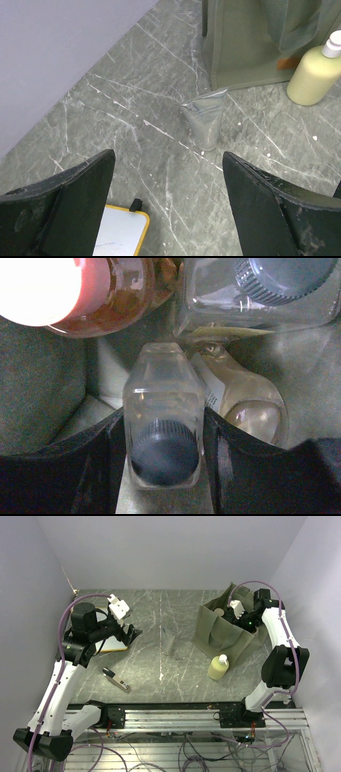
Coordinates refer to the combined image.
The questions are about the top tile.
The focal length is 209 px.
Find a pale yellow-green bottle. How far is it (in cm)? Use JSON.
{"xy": [312, 77], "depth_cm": 40.0}
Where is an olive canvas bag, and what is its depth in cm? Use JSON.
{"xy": [240, 48], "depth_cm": 41.7}
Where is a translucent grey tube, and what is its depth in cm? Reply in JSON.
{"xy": [205, 120], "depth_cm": 35.6}
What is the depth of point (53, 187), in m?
0.081
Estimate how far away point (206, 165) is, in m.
0.465
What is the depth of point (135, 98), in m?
0.579
